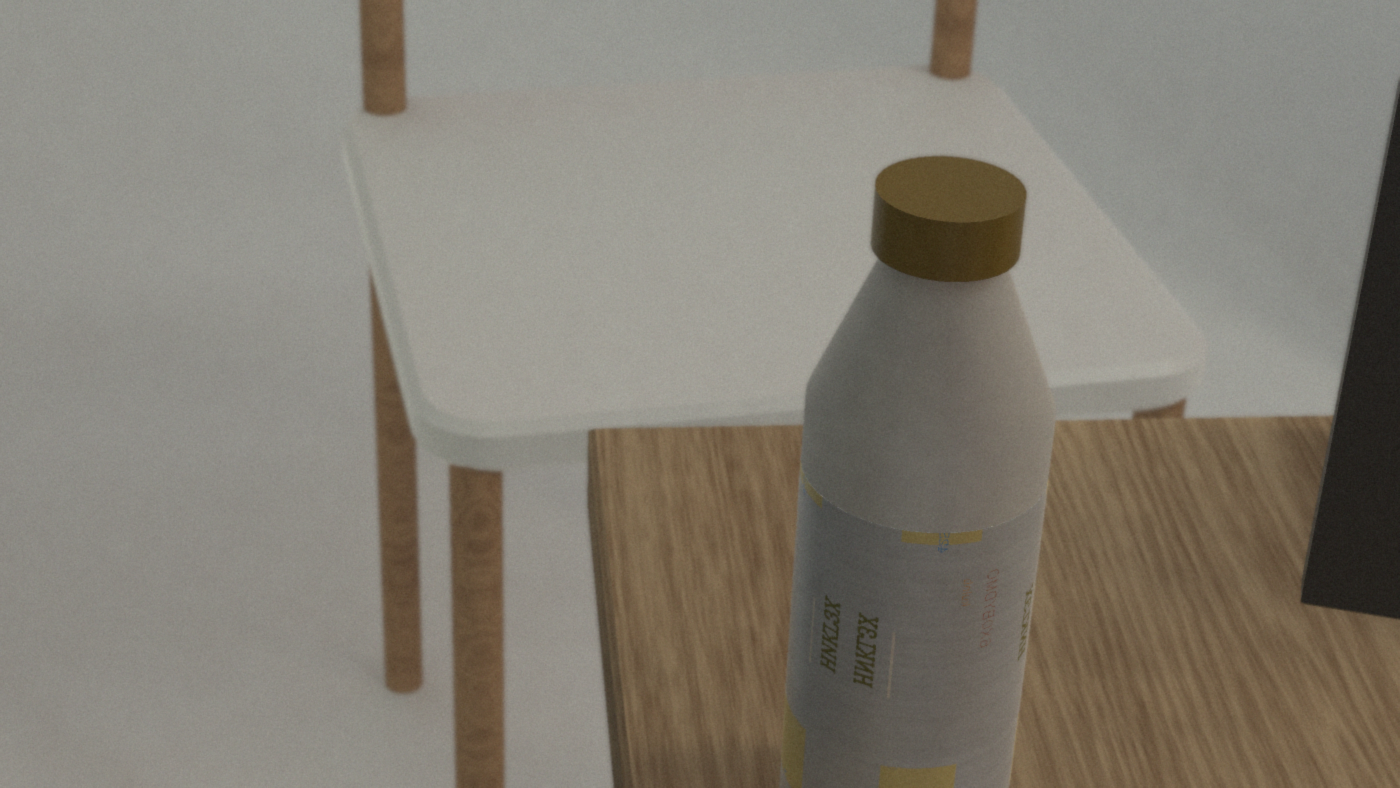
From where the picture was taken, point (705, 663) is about 61 centimeters away.
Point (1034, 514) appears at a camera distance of 51 centimeters.
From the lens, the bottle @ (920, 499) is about 49 centimeters away.
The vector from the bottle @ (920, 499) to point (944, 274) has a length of 5 centimeters.
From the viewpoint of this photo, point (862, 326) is 49 centimeters away.
